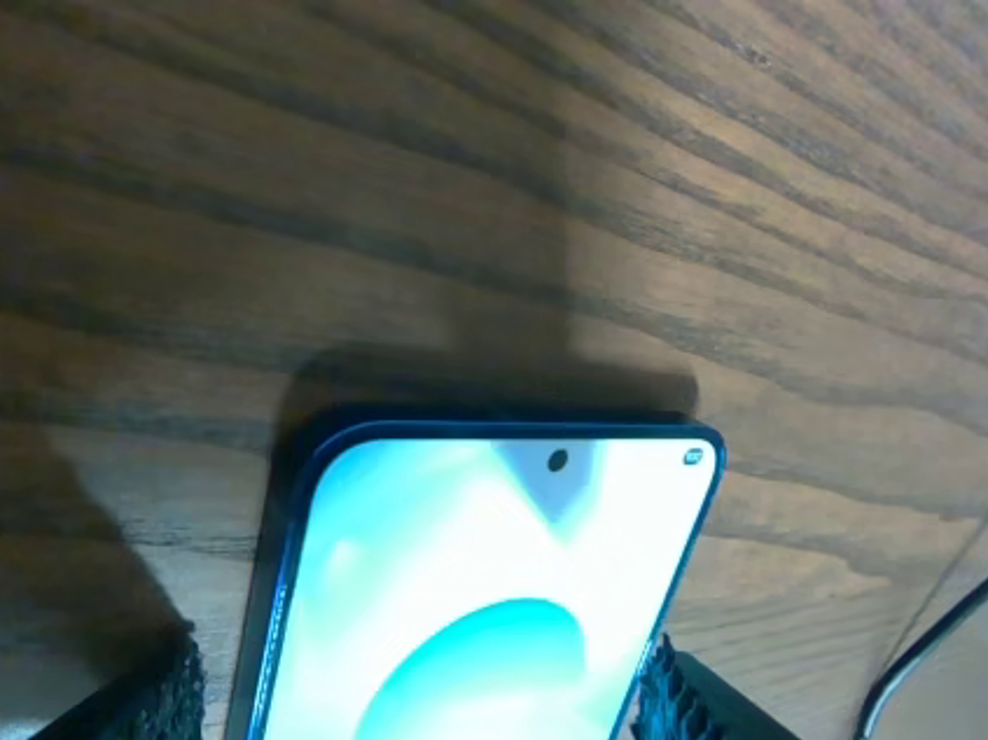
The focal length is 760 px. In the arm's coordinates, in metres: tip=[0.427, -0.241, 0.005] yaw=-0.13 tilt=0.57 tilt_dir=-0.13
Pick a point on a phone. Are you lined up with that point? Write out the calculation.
Phone: at (486, 547)
Going straight down, the gripper lands at: (381, 649)
Gap right in the image ≈ 0.016 m
Gap up in the image ≈ 0.011 m
Image right, in the arm's axes = (cos(yaw), sin(yaw)) = (cos(-0.13), sin(-0.13)) = (0.992, -0.130)
Image up, in the arm's axes = (-sin(yaw), cos(yaw)) = (0.130, 0.992)
Move = gap right × image right + gap up × image up = 0.016 × (0.992, -0.130) + 0.011 × (0.130, 0.992) = (0.017, 0.009) m
New position = tip + move = (0.427, -0.241) + (0.017, 0.009) = (0.444, -0.232) m
Length of the move = √(0.017² + 0.009²) = 0.019 m
Lined up (within 0.02 m)? 0.019 < 0.02, so yes
